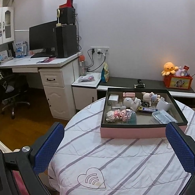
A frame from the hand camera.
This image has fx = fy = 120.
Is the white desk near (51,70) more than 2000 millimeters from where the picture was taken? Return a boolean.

false

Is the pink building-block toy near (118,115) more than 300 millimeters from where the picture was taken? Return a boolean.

true

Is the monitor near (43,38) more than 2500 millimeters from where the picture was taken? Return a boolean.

false

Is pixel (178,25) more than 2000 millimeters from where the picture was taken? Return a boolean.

false

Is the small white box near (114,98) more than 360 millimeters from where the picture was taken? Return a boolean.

true

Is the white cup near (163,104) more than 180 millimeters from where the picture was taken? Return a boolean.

true

